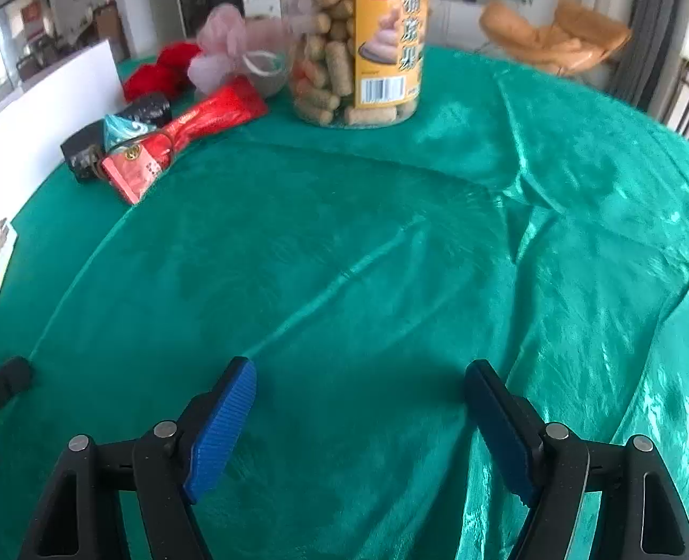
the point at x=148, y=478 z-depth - 5.2 centimeters
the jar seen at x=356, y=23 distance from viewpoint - 15.3 centimeters
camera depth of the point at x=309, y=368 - 11.9 centimeters
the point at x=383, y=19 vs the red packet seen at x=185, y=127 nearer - the point at x=383, y=19
